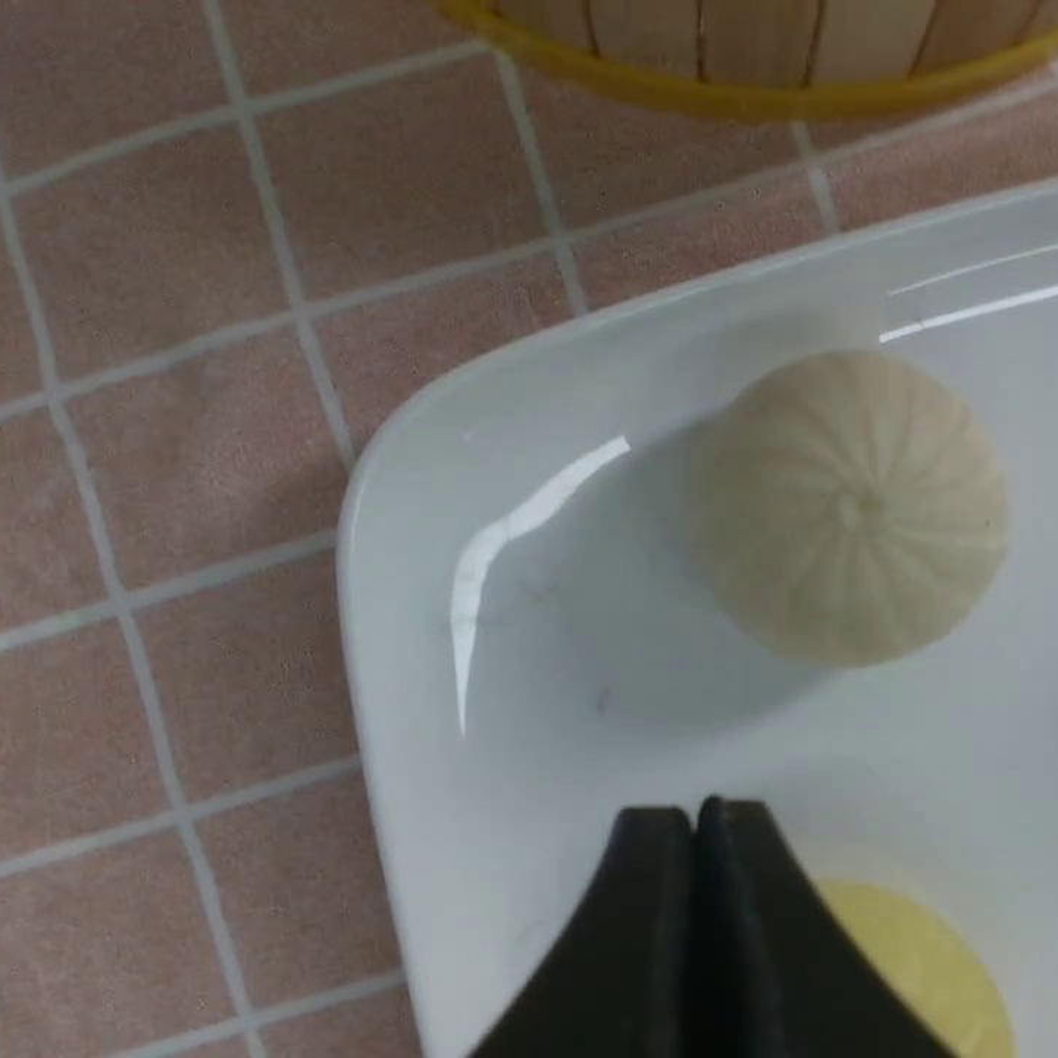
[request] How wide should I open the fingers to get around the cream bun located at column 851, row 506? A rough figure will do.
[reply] 5 centimeters
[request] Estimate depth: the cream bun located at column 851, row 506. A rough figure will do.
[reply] 19 centimeters
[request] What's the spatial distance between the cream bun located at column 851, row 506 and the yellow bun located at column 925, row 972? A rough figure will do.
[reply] 7 centimeters
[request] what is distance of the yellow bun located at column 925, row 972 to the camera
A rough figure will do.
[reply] 20 centimeters
